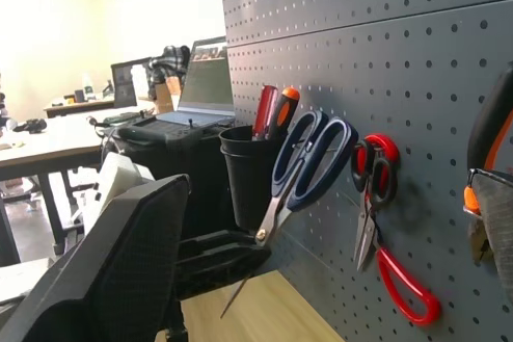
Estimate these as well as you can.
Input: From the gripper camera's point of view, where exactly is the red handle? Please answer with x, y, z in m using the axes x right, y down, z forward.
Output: (0.088, 0.105, 0.378)
